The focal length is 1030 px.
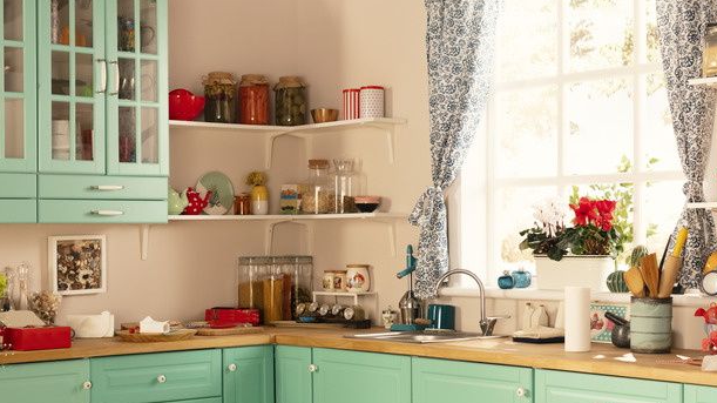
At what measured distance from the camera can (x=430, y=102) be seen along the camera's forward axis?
15.2ft

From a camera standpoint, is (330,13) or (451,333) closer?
(451,333)

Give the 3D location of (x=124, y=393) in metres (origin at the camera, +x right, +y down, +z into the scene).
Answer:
(-0.94, 0.77, 4.13)

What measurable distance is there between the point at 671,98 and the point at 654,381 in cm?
111

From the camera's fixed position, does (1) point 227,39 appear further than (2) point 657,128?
Yes

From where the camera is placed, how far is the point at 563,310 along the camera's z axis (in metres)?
4.21

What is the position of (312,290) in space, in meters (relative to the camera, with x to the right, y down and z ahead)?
(-0.24, 0.46, 5.31)

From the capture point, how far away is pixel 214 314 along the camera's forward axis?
4.93 meters

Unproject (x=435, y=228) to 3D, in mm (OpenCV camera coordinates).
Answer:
(343, 119, 4576)

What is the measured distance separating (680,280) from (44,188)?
254 cm

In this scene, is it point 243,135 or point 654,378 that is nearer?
point 654,378

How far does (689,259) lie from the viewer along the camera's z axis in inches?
147

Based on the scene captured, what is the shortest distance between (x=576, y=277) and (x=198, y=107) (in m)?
1.97

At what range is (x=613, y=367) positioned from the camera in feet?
11.0

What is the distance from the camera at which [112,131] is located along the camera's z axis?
4.44m

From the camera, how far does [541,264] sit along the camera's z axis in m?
4.29

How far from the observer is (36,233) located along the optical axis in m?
4.55

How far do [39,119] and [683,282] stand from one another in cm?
261

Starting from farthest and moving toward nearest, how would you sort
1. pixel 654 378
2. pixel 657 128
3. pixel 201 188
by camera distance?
pixel 201 188 → pixel 657 128 → pixel 654 378

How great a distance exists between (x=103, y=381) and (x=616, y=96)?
2387 mm

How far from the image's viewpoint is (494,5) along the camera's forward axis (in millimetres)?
4472

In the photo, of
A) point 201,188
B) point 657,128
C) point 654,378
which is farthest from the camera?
point 201,188

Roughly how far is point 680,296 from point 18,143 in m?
2.66
